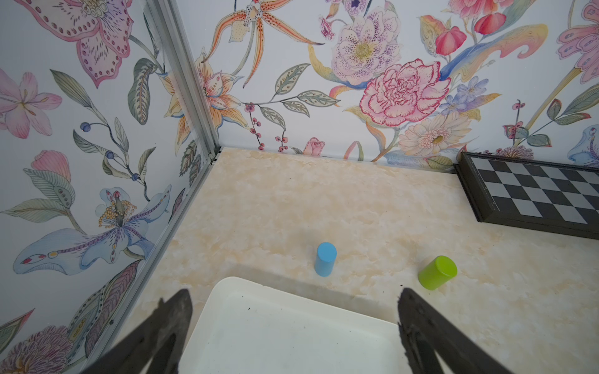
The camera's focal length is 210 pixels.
- length the green cylinder seen at (437, 272) please
Reply in plain English.
- At its longest, the green cylinder seen at (437, 272) measures roughly 60 millimetres.
- Who's farther from the camera here, the small blue cylinder seen at (324, 259) or the black checkerboard seen at (534, 194)? Reply in plain English.
- Comparing the small blue cylinder seen at (324, 259) with the black checkerboard seen at (534, 194), the object at greater depth is the black checkerboard.
